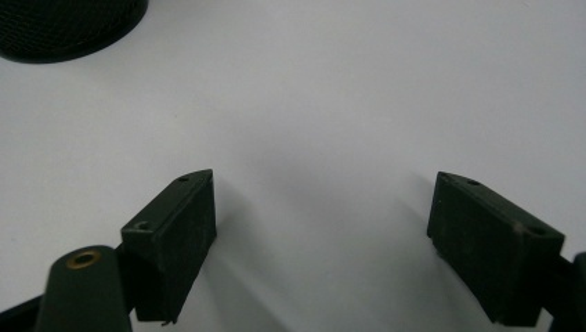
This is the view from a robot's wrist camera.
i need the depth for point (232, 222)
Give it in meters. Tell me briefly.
From the viewpoint of this photo, point (232, 222) is 0.104 meters away.
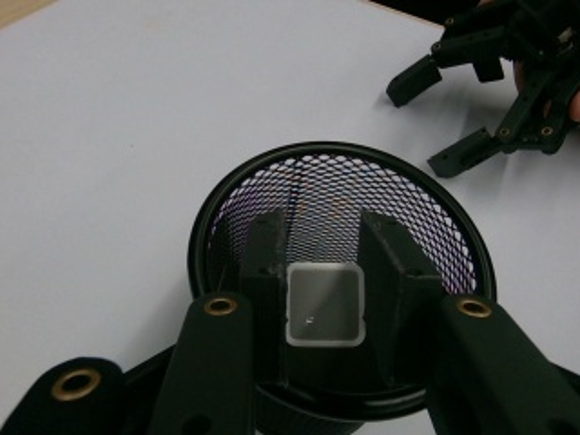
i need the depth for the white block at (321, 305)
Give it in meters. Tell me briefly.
From the viewpoint of this photo, the white block at (321, 305) is 0.096 meters away.
